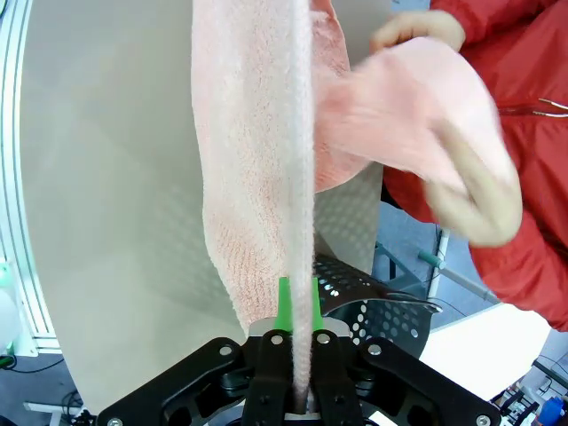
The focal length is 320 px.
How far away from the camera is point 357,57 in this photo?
0.478 metres

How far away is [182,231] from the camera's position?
0.466 metres

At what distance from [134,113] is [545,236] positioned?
579mm

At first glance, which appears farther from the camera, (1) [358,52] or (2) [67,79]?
(1) [358,52]

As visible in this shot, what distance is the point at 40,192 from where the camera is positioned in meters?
0.376

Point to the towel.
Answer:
[258, 169]

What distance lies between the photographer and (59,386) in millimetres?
1329

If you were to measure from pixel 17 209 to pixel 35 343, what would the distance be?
320mm

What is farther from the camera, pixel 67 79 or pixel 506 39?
pixel 67 79

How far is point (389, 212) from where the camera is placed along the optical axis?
1761mm

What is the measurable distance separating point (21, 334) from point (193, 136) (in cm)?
61.1

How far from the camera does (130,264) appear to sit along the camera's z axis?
0.452m

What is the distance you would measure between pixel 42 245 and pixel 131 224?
0.159 metres

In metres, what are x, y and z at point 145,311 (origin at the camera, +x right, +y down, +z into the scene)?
(-0.231, 0.152, 0.478)

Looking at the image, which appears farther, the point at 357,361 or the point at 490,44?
the point at 490,44

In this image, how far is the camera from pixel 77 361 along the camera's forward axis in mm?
457

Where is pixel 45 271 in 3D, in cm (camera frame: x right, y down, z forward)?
(-38.2, 8.3, 40.6)

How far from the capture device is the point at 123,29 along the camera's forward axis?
357mm
